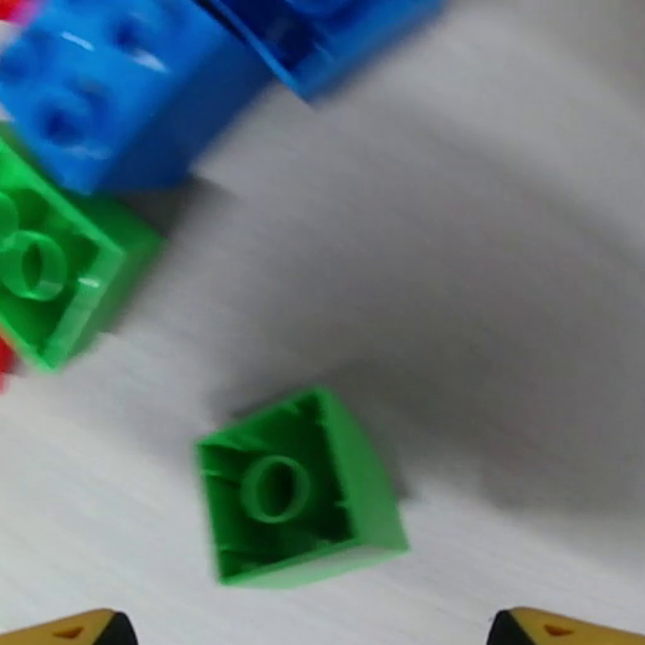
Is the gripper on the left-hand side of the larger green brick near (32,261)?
nope
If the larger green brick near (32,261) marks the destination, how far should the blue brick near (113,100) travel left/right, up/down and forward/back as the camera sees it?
29 mm left, then 14 mm down, then 31 mm forward
